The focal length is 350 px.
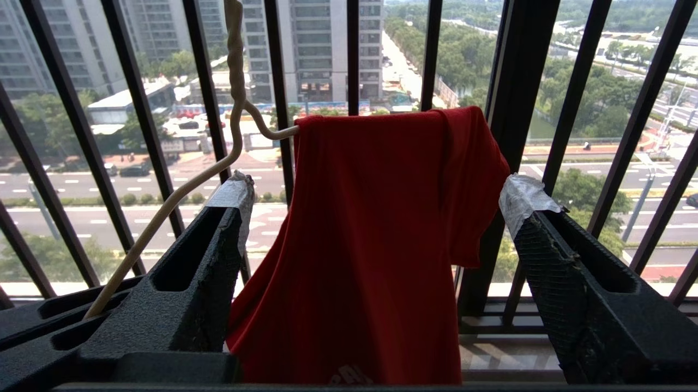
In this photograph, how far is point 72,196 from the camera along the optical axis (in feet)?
2.064

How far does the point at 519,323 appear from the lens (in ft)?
2.302

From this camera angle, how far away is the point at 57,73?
0.520 metres

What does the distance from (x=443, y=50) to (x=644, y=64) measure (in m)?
0.281

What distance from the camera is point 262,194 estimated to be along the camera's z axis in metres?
0.625

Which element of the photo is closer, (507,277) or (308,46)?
(308,46)

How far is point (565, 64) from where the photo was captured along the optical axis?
499 mm

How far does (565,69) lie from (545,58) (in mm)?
58

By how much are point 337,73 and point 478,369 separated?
0.593 m

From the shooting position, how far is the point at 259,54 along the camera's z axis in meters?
0.510

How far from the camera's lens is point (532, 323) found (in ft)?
2.309

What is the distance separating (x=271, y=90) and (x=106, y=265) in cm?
50.3

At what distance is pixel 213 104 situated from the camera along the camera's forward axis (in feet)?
1.761

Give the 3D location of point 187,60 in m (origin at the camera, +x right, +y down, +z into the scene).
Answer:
(-0.236, -0.199, 0.515)

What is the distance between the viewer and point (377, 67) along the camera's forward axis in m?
0.510

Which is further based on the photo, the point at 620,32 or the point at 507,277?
the point at 507,277

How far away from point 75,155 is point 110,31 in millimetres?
224

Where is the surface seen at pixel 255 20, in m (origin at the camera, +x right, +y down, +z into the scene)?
(-0.131, -0.243, 0.490)

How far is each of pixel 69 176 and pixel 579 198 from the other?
86.6 centimetres

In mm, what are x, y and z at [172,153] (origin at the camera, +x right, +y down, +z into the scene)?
(-294, -74, 588)
